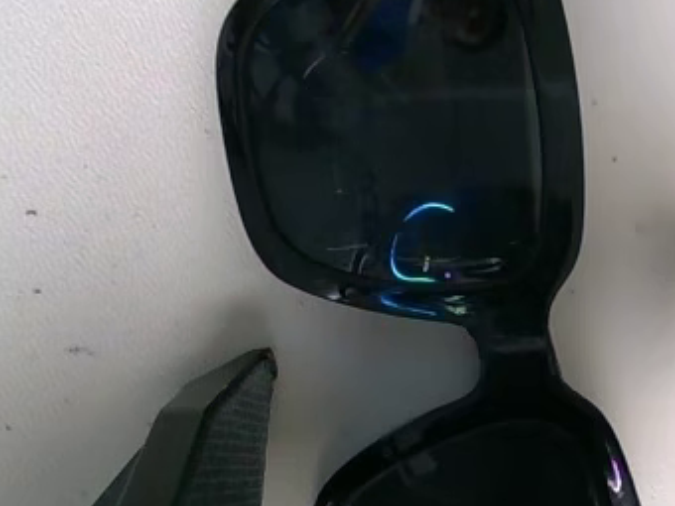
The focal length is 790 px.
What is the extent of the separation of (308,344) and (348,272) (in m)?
0.02

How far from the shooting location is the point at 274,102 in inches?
5.46

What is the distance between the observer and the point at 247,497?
109mm

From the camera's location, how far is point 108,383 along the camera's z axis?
5.64 inches

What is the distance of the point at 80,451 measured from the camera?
5.59 inches

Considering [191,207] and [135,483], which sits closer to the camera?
[135,483]

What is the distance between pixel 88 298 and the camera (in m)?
0.14

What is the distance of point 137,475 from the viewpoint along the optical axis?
9.1 cm

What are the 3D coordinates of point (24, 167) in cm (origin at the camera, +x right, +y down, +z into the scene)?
(-5.3, -1.4, 14.3)

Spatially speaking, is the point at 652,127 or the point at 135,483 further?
the point at 652,127

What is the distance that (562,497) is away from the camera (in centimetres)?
13.1

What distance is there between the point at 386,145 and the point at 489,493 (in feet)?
0.21

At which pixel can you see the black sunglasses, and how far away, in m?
[515, 358], 0.136 m

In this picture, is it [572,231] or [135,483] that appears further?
[572,231]

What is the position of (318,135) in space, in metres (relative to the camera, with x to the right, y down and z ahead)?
(-0.003, -0.020, 0.137)

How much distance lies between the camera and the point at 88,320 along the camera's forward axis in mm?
143

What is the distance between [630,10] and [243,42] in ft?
0.27
